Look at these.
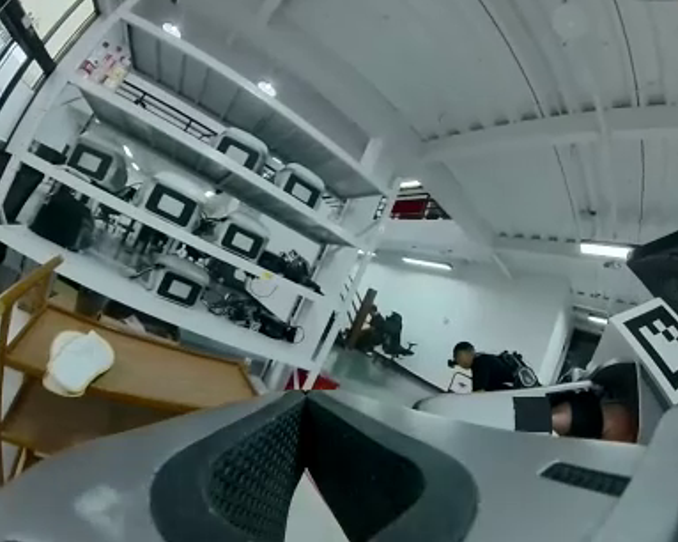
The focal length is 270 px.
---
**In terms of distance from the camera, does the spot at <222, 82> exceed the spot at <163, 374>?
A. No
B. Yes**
B

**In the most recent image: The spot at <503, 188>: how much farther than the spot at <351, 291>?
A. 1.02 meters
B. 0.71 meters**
A

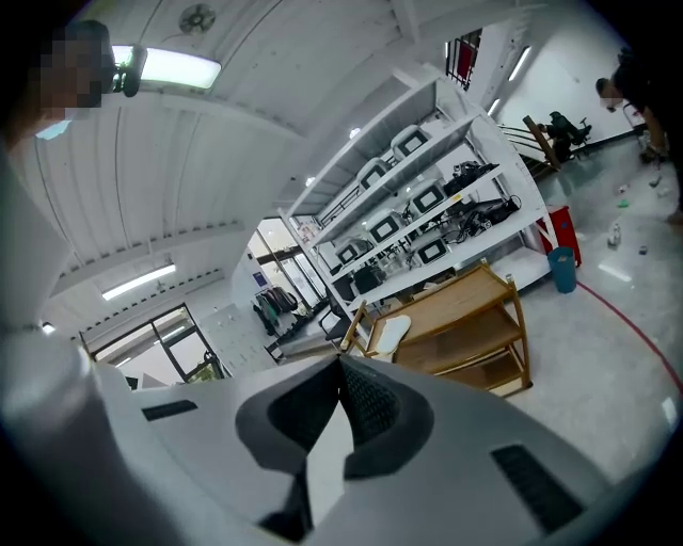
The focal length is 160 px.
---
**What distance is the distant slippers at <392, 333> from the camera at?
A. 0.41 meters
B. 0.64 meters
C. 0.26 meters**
B

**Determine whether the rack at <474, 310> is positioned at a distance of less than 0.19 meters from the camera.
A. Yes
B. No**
B

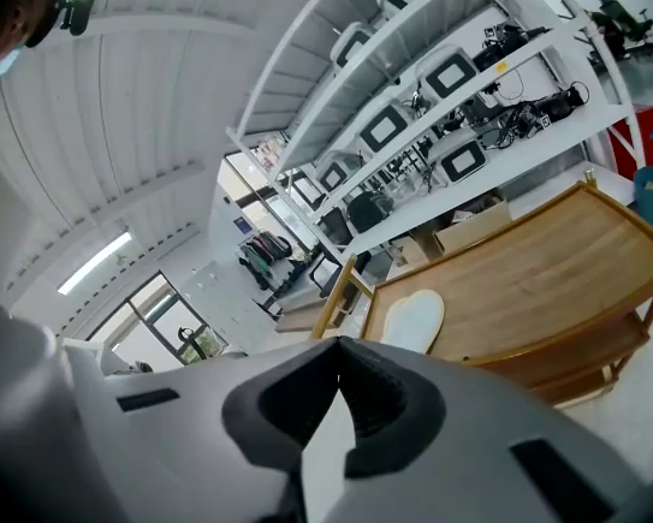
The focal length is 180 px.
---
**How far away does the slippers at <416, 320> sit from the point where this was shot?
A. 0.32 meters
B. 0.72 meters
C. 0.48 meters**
A

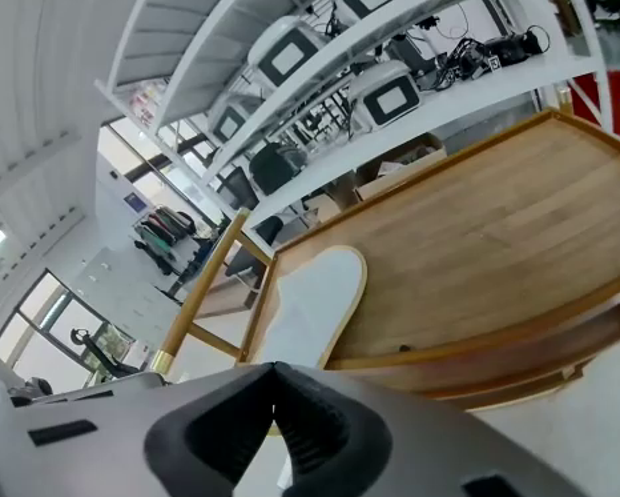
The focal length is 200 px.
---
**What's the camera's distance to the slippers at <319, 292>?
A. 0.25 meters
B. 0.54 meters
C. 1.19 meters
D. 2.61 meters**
A

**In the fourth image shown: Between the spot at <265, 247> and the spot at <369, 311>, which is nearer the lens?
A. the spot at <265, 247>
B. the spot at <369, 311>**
B

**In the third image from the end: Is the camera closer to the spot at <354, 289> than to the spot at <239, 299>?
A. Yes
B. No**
A

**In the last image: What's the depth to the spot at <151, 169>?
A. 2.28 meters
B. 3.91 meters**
B

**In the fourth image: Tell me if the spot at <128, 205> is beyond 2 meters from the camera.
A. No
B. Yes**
B

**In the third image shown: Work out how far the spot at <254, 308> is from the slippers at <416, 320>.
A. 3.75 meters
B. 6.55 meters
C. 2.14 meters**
A

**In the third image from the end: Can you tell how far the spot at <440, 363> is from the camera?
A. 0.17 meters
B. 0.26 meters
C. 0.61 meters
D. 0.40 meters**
C

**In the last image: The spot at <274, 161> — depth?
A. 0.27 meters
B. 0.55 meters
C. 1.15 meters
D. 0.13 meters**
C

